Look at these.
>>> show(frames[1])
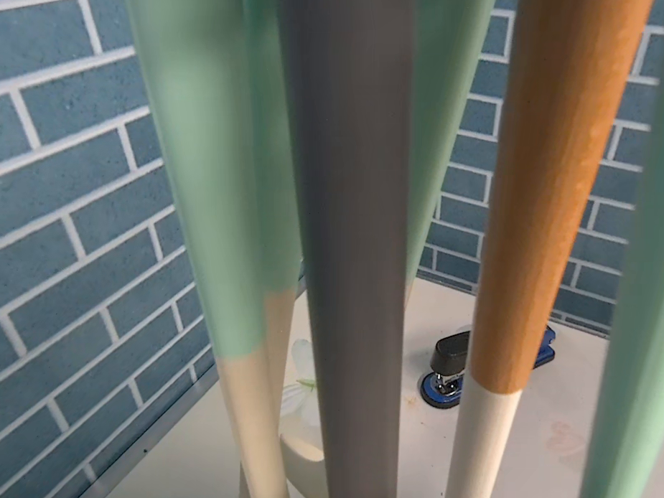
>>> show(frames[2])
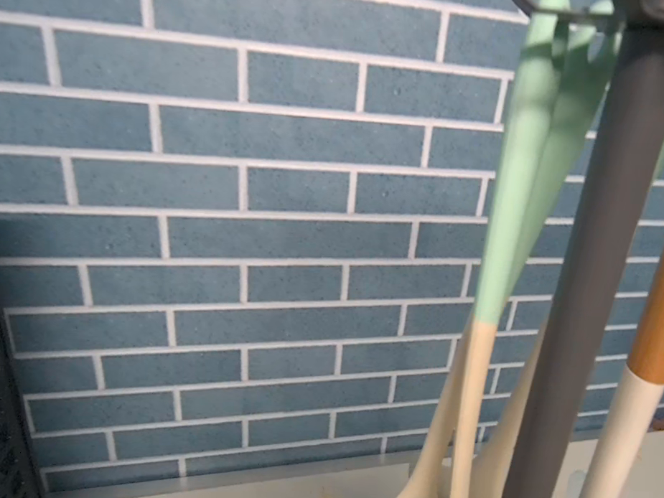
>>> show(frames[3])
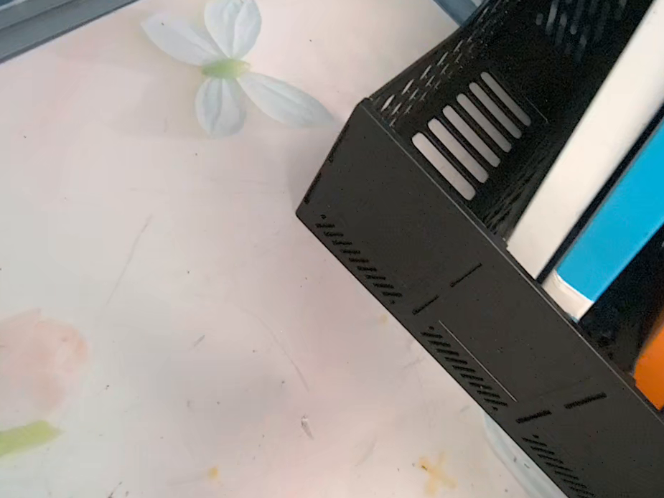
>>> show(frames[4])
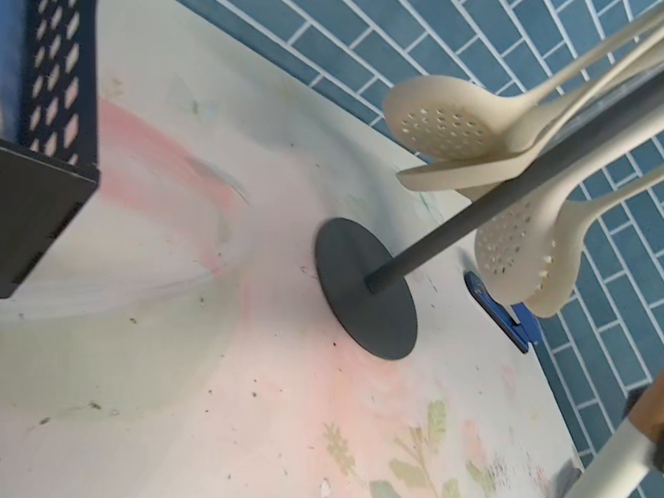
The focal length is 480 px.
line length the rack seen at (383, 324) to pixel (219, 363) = 0.18m.
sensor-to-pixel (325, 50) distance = 0.57m.
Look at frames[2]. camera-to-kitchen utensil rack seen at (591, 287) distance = 0.14m.
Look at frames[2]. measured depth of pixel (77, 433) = 0.47m.
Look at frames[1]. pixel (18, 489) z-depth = 0.38m.
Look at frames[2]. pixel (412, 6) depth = 0.36m.
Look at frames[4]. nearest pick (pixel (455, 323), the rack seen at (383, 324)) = The rack seen at (383, 324).
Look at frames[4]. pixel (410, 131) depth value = 0.39m.
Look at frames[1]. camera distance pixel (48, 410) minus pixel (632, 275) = 0.31m.
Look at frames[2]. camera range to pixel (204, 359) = 0.46m.
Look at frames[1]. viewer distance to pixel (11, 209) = 0.32m.
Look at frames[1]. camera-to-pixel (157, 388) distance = 0.47m.
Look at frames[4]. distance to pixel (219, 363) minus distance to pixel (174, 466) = 0.05m.
